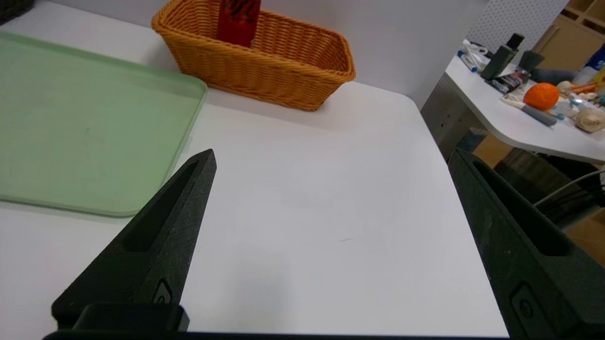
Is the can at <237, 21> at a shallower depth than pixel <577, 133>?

Yes

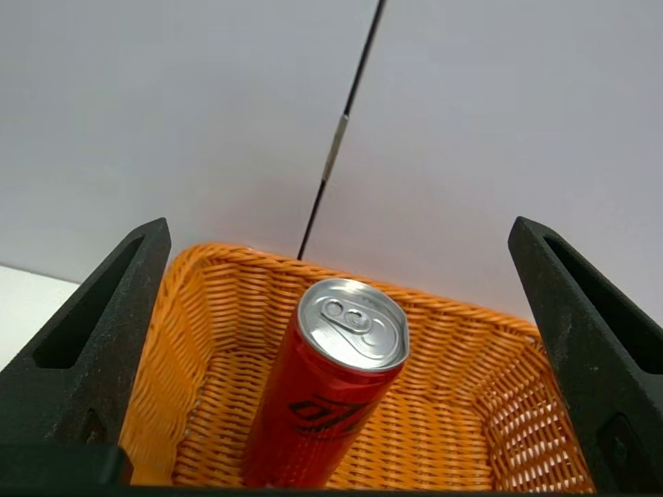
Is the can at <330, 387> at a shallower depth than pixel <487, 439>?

Yes

